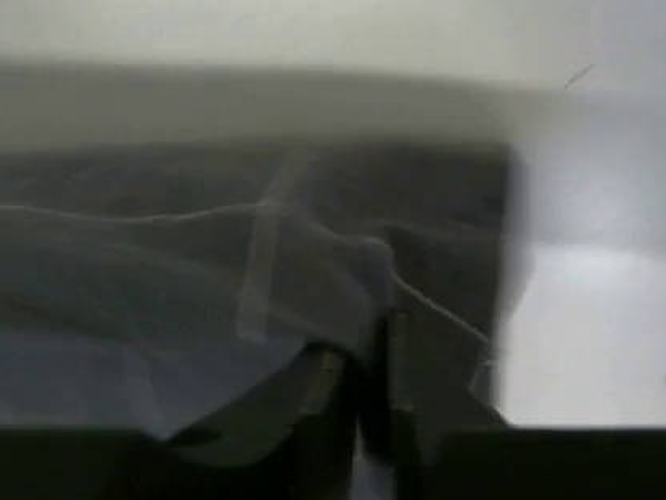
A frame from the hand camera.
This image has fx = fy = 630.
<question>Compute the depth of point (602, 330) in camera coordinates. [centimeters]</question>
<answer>27.3 centimeters</answer>
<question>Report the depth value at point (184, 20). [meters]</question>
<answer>0.244 meters</answer>
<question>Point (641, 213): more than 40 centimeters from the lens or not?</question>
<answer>no</answer>
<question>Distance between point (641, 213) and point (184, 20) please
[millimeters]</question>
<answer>193 millimeters</answer>
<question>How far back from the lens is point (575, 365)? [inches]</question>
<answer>11.3 inches</answer>
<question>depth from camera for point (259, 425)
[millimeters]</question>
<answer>80 millimeters</answer>
